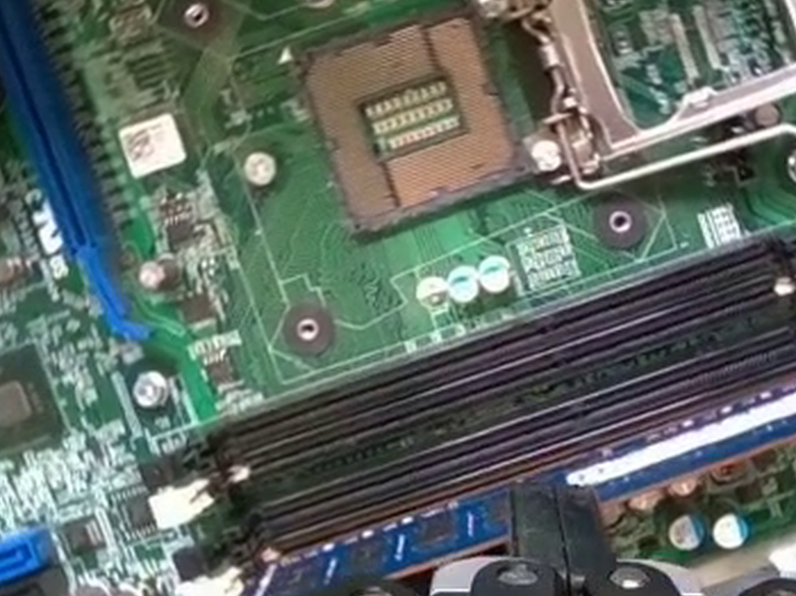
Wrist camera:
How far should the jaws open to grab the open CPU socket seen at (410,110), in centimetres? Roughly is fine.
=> 4 cm
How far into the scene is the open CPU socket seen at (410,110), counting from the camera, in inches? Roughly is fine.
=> 8 in
